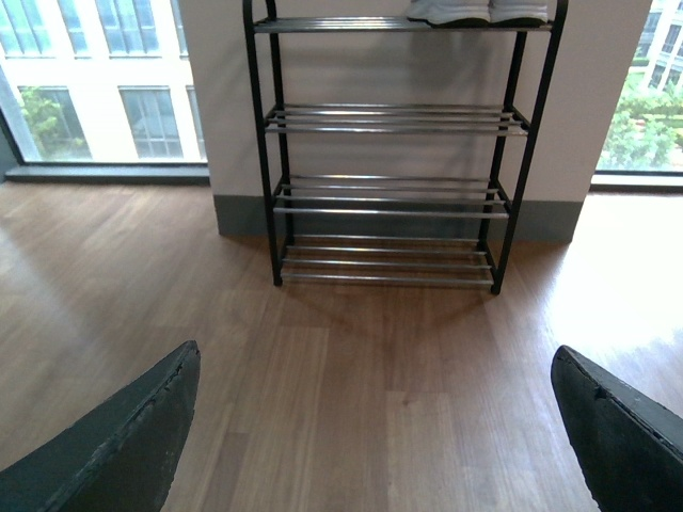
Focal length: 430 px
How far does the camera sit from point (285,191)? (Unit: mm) Around 1158 millimeters
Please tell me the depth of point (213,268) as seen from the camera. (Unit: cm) Around 107.9 centimeters
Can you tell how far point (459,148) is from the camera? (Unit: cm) Around 106.5 centimeters
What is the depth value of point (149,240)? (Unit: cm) Around 120.4 centimeters
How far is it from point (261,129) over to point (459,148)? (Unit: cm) Around 50.1 centimeters
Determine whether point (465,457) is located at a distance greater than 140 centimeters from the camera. No
